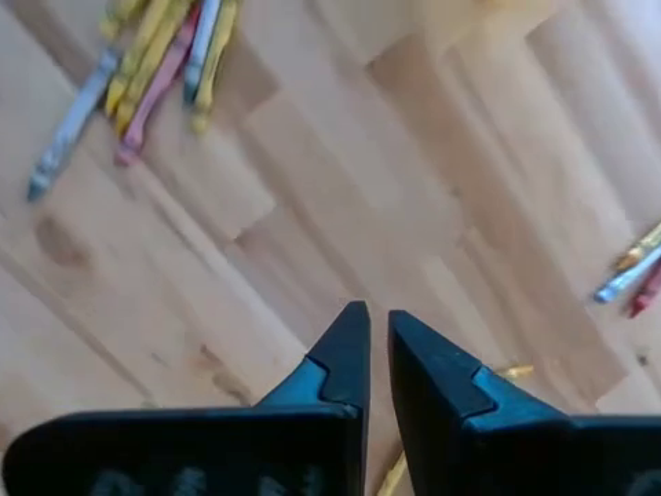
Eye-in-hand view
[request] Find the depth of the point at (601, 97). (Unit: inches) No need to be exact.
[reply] 11
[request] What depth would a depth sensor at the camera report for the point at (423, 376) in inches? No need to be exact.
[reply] 3
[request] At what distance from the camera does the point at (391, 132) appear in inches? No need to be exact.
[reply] 11
